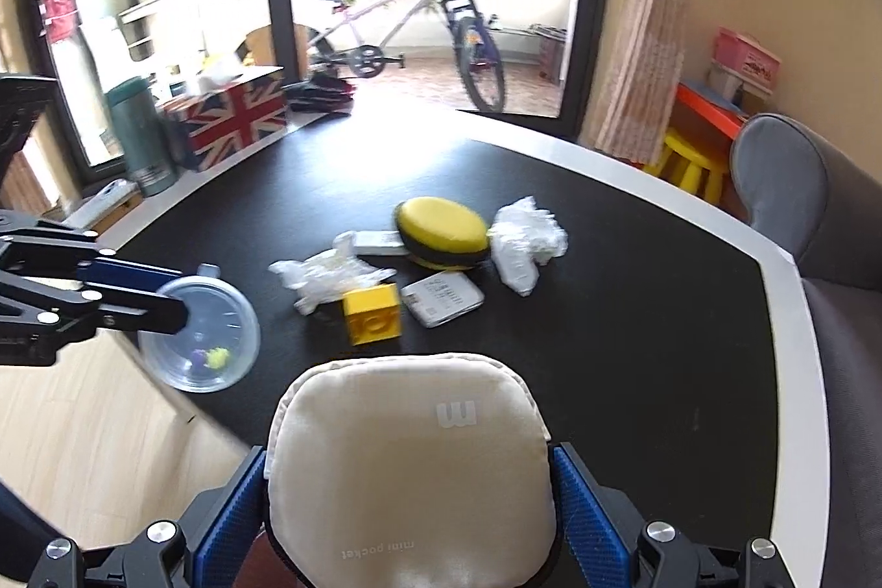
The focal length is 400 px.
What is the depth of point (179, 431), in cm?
69.9
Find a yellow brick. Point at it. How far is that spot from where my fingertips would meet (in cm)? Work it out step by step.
Where the fingertips would meet: pixel (411, 457), depth: about 12.9 cm
Yellow brick: pixel (370, 311), depth: about 24.1 cm
Forward = object depth - fingertip depth = 24.1 - 12.9 = 11.2 cm
Right of the fingertips: about -2.4 cm
Down from the fingertips: about -5.8 cm
Straight-line distance = sqrt(forward^2 + right^2 + down^2) = sqrt(11.2^2 + (-2.4)^2 + (-5.8)^2) = 12.8 cm
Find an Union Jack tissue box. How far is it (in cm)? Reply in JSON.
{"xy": [208, 127], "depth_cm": 40.3}
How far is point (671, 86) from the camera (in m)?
0.850
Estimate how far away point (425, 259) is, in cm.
27.9
